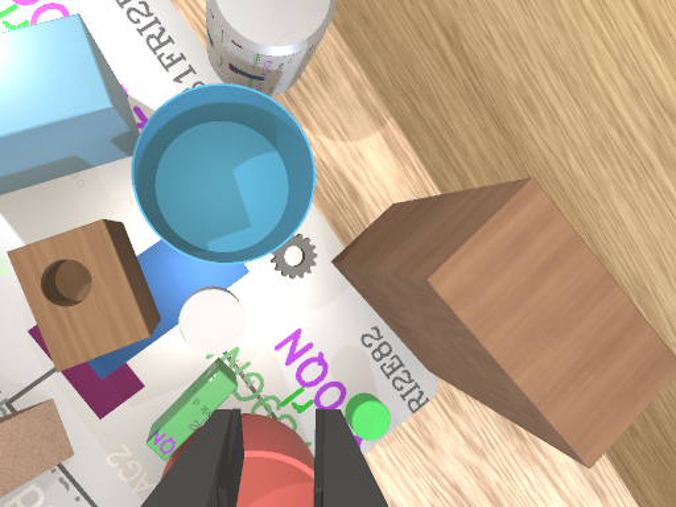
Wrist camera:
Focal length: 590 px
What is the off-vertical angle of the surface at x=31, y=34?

Approx. 90 deg.

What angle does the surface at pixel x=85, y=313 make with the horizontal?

Approx. 0 deg.

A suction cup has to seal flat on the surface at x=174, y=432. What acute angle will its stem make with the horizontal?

Approx. 90 deg.

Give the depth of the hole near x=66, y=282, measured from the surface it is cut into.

Approx. 1.3 inches.

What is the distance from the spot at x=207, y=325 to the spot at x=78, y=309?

Approx. 3.6 inches.

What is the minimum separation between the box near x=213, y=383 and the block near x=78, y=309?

Approx. 2.0 inches.

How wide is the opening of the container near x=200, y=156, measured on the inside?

Approx. 4.1 inches.

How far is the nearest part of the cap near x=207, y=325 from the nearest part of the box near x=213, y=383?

Approx. 0.3 inches.

